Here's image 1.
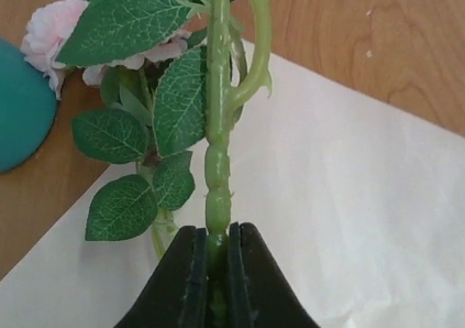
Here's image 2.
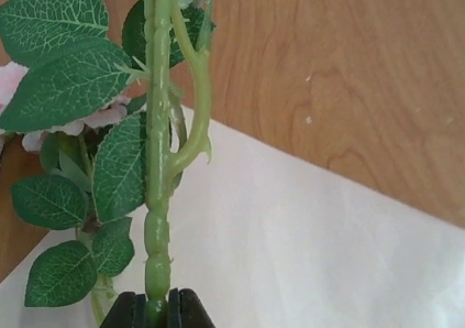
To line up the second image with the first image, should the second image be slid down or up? up
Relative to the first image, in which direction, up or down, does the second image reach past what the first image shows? up
